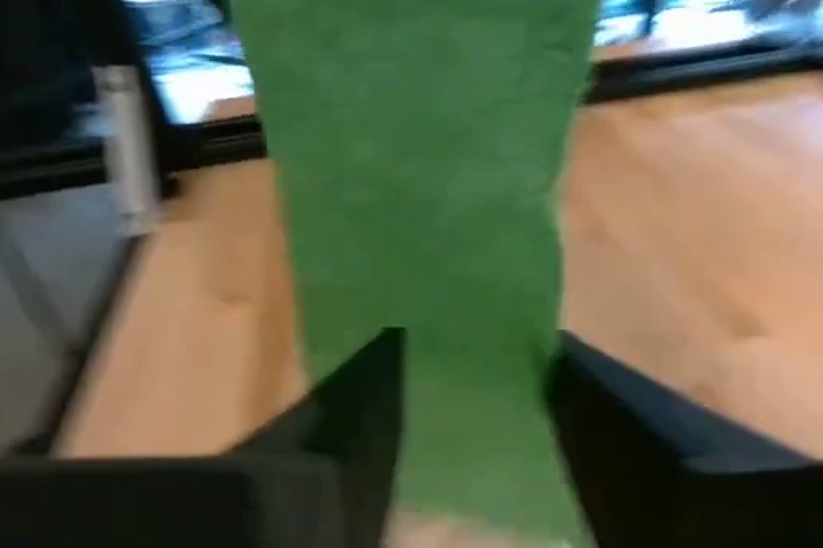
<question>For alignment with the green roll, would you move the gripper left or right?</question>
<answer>The answer is left.</answer>
